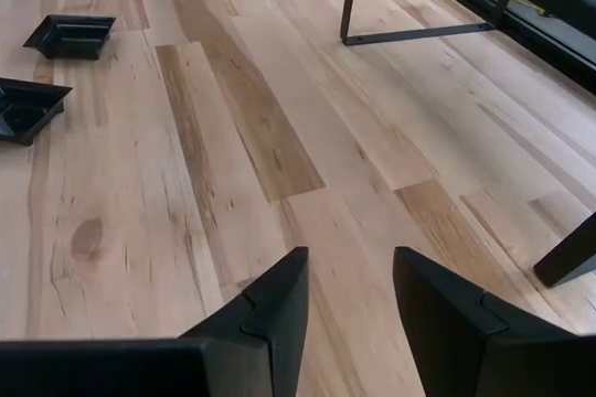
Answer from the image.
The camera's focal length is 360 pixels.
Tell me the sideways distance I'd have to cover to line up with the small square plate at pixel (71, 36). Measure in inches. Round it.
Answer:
10 to the left
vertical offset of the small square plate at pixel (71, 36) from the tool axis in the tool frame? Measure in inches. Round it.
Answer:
3 up
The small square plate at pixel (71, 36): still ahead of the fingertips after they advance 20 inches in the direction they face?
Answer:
no
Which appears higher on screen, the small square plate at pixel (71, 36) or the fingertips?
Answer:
the small square plate at pixel (71, 36)
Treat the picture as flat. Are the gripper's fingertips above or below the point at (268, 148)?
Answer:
below
